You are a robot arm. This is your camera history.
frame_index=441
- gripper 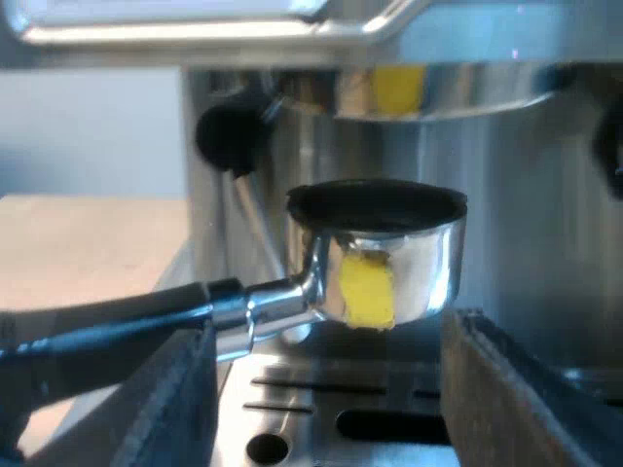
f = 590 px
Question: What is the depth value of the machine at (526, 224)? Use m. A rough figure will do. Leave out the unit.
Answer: 0.26

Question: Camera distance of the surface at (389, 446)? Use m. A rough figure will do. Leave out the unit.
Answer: 0.25

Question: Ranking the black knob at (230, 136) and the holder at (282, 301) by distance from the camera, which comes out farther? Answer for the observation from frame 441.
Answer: black knob

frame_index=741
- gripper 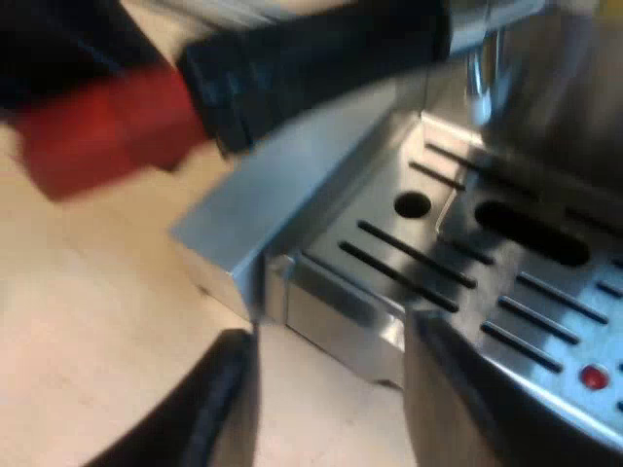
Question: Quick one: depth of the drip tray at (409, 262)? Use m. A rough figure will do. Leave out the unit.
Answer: 0.28

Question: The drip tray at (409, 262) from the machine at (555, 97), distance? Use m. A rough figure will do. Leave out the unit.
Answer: 0.10

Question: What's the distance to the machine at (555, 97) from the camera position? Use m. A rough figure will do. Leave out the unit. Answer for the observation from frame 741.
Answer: 0.28

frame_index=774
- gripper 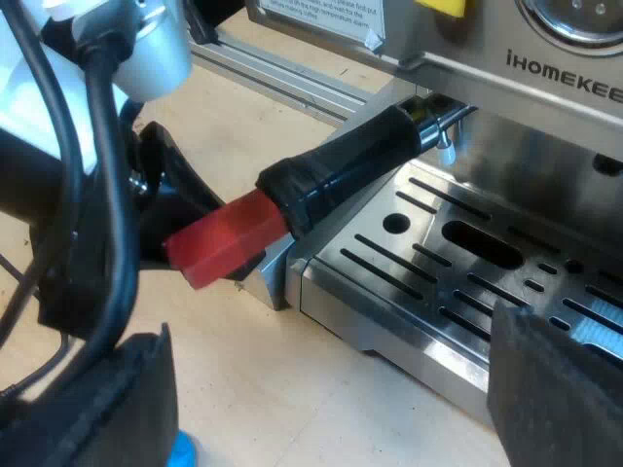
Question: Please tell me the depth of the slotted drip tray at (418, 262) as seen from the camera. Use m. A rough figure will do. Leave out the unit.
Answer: 0.38

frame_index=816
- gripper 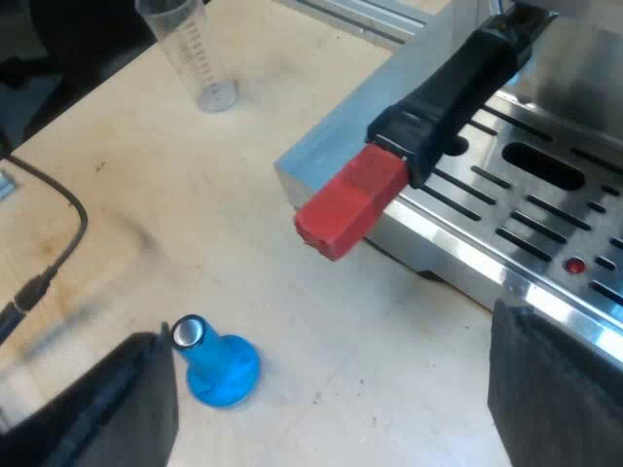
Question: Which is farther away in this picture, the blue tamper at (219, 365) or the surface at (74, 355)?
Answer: surface at (74, 355)

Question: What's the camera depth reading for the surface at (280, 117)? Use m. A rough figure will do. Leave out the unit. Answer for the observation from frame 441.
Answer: 0.25

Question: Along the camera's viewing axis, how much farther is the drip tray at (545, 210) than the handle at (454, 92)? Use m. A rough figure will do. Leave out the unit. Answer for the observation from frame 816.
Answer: 0.10

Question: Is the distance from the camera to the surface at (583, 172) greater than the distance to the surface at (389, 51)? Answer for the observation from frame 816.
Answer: no

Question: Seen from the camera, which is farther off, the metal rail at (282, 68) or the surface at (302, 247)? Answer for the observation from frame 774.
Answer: metal rail at (282, 68)

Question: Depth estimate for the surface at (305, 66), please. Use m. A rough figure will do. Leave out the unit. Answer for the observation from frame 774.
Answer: 0.60

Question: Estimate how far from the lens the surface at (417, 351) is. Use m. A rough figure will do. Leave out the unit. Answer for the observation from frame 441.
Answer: 0.30

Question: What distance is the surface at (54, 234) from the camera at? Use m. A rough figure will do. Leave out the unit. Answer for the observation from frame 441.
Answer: 0.58

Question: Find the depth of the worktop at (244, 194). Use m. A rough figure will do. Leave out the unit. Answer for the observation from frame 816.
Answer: 0.50

